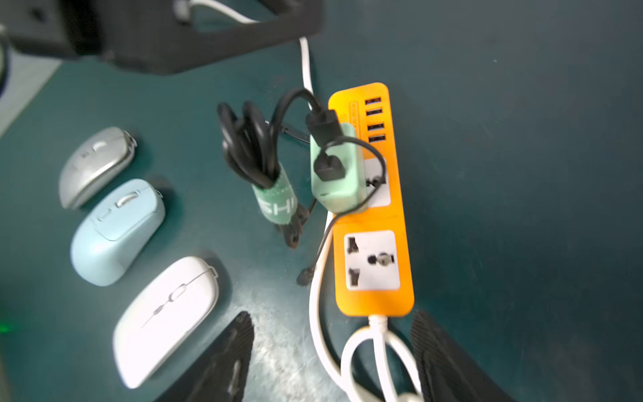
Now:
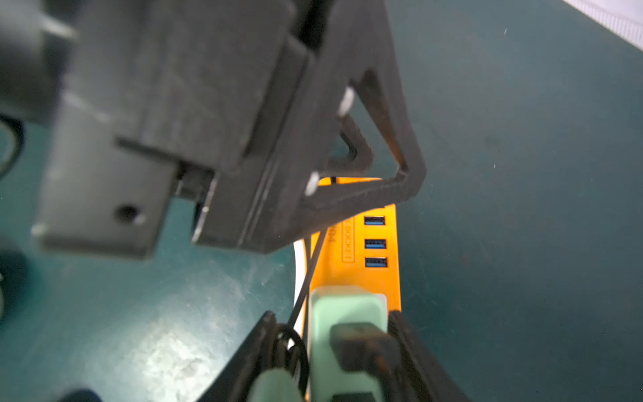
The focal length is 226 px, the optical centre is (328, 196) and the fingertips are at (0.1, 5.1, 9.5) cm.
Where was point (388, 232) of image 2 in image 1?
[384, 117]
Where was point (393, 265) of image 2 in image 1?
[389, 138]
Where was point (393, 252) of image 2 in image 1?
[389, 130]
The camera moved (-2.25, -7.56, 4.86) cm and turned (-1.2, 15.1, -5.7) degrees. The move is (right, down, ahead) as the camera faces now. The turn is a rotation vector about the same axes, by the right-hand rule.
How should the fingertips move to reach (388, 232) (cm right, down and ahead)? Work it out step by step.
Same point in image 1: (384, 117)
Lens distortion: small, but non-square pixels can throw off triangulation
Depth by eye ≈ 12.1 cm
Right of the camera = (x - centre x) · depth / focal length = (388 - 328) · 12.1 / 226 = 3.2 cm
Down from the camera = (y - centre y) · depth / focal length = (232 - 196) · 12.1 / 226 = 1.9 cm
Offset = (right, down, depth) - fingertips = (3.2, 1.9, 12.1) - (0.1, 5.1, 9.5) = (3.1, -3.2, 2.6) cm
If I closed now, would that point be between the fingertips? no
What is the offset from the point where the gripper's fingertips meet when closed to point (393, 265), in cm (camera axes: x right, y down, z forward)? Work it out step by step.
Same point in image 1: (389, 138)
Lens distortion: small
Without the rotation = (389, 138) rotated by (1.2, -15.1, 5.7) degrees = (334, 138)
Shift in y = 138 - 265 = -127 px
Pixels from centre = 138 - 196 = -58 px
Depth = (focal length · move down - pixels from centre · move ahead) / shift = (226 · (-7.56) - (-58) · 4.86) / (-127) = (-1708.56 - (-281.88)) / (-127) = -1426.68 / (-127) = 11.2 cm
Right of the camera ≈ 3.2 cm
Down from the camera ≈ 3.2 cm
Offset = (right, down, depth) - fingertips = (3.2, 3.2, 11.2) - (0.1, 5.1, 9.5) = (3.1, -1.9, 1.7) cm
If I closed now, would that point be between the fingertips? no
